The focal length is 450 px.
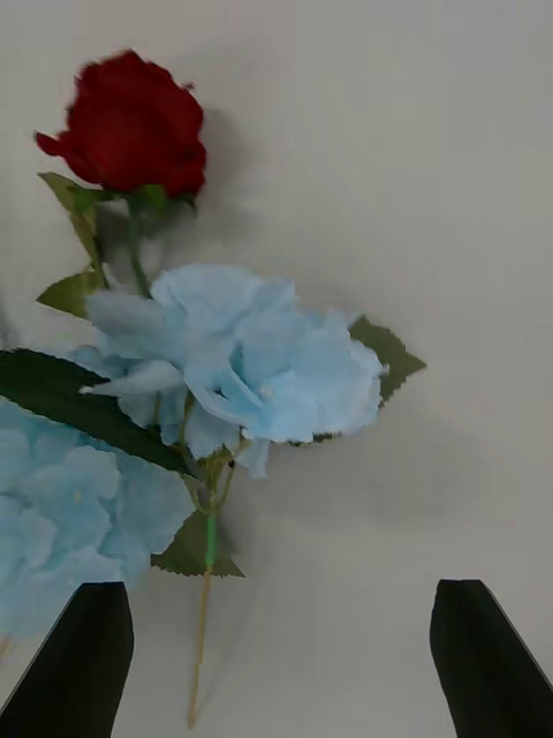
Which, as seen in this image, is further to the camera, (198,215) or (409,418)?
(198,215)

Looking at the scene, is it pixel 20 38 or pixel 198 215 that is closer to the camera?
pixel 198 215

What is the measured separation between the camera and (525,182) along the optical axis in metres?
0.206

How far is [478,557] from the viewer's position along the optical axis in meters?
0.219

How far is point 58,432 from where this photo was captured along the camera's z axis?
0.219 metres

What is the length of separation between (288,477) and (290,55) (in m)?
0.233

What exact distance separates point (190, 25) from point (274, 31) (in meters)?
0.057

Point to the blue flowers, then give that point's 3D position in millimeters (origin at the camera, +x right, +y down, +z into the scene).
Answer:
(248, 356), at (-8, -5, 165)

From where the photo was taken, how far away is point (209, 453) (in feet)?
0.574

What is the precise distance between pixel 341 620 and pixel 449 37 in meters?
0.303

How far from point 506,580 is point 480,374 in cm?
9.9

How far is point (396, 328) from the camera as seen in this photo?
23.0 centimetres

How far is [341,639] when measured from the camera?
0.809 ft

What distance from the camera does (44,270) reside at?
1.055 feet

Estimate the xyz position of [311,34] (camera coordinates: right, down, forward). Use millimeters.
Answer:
(22, -181, 241)

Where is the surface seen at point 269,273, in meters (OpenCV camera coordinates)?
(-0.001, -0.054, 0.256)

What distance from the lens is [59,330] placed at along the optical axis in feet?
1.042

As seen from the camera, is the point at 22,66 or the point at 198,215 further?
the point at 22,66
